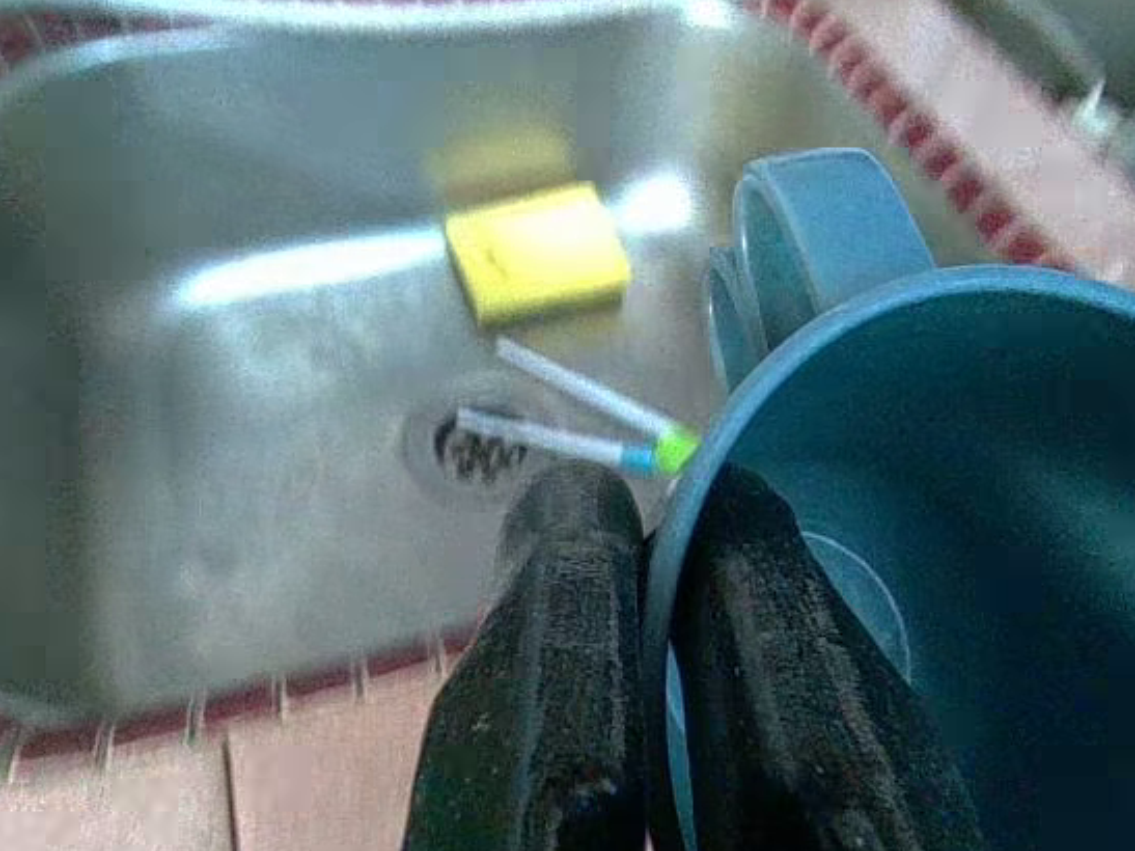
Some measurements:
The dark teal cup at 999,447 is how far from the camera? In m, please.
about 0.102 metres
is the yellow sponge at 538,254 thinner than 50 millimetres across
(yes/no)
no
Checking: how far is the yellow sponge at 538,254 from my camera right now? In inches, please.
about 19.2 inches
